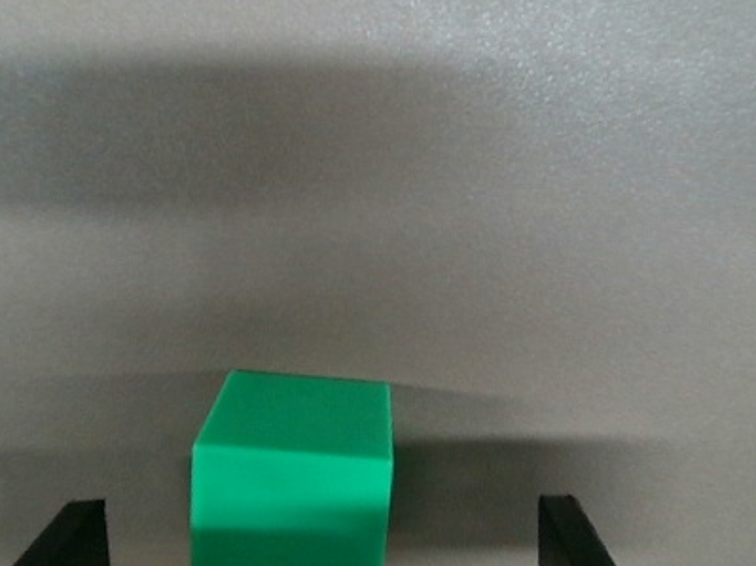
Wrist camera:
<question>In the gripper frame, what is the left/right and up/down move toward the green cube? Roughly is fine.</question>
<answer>Left 3 mm, then up 27 mm.</answer>
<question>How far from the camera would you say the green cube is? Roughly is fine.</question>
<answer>Approximately 129 mm.</answer>
